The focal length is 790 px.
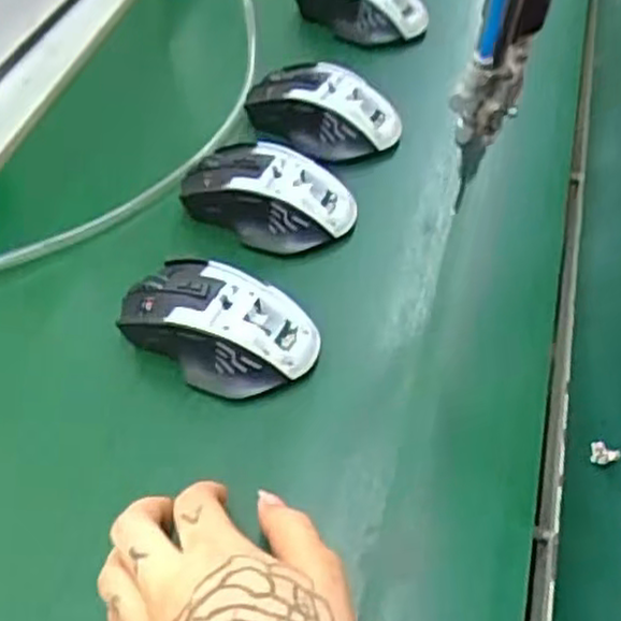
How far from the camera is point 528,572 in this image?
0.362 meters

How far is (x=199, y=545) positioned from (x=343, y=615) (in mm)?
61

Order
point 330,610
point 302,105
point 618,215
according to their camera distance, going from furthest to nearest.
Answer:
point 302,105 > point 618,215 > point 330,610

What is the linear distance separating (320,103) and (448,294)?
0.176m

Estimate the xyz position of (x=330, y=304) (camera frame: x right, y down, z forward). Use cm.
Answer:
(1.2, -0.3, 47.0)

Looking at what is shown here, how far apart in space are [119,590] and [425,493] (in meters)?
0.156

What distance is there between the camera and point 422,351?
0.456m

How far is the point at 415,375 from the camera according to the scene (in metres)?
0.444

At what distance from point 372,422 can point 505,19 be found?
0.664 feet

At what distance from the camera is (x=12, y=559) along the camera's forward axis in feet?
1.882

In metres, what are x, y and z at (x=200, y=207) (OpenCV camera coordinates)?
(-0.072, -0.067, 0.521)

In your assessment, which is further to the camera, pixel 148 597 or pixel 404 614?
pixel 404 614

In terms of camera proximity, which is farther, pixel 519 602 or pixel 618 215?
pixel 618 215

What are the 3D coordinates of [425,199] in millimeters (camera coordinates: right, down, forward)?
(78, -74, 541)

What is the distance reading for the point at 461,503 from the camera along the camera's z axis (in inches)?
15.17

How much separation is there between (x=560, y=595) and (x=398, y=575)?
72 mm

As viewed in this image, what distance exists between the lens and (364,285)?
1.594 ft

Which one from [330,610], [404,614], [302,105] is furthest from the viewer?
[302,105]

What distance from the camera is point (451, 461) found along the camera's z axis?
0.400 m

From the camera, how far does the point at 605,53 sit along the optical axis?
628mm

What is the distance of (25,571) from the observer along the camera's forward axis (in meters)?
0.578

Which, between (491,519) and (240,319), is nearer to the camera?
(491,519)

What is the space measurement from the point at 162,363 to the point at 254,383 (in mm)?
58
